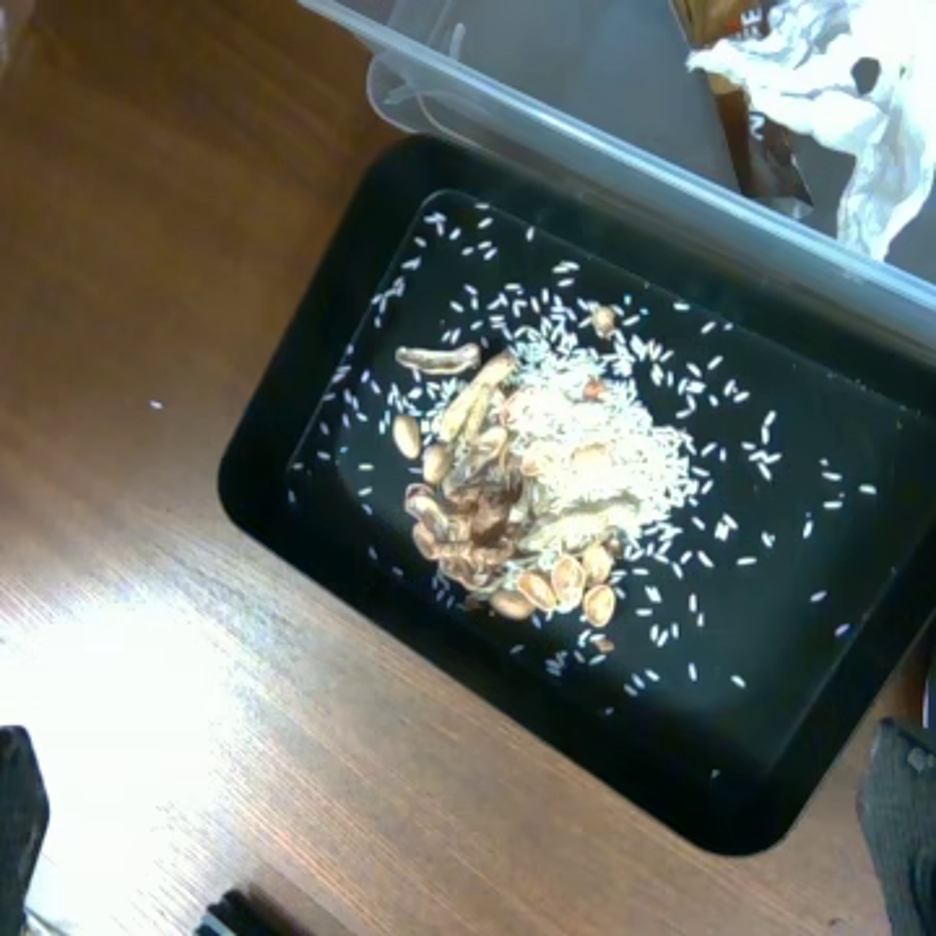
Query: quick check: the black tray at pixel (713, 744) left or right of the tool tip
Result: right
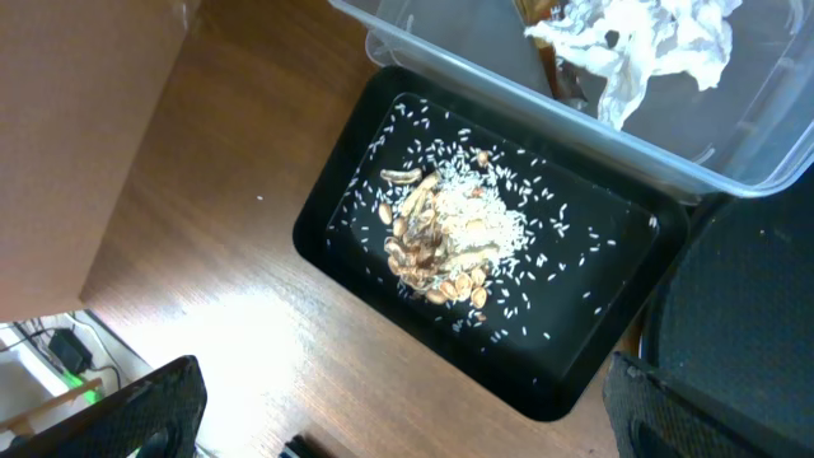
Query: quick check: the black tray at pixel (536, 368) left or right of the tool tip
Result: right
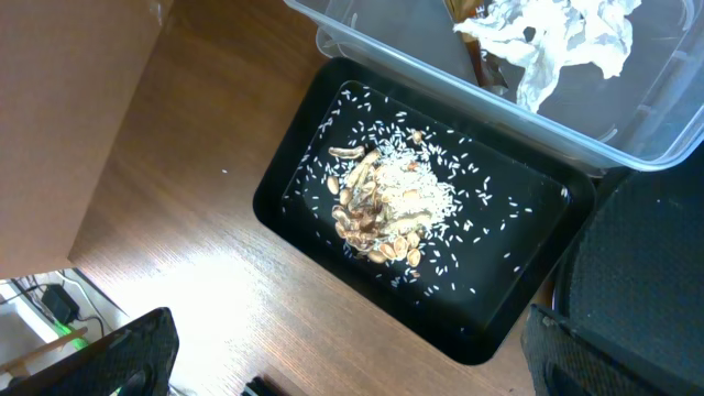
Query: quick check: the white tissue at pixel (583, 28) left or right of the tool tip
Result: right
